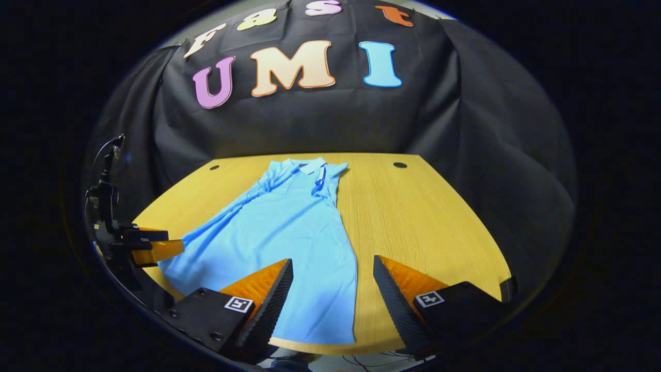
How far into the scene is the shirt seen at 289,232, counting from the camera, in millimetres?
323 mm.
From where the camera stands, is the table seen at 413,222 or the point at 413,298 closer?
The point at 413,298.
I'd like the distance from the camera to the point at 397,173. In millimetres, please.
529 mm.
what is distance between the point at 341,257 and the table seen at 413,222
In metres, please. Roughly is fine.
0.18 m.
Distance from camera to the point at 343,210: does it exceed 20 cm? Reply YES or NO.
YES.
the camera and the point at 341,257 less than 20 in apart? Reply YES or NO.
YES.
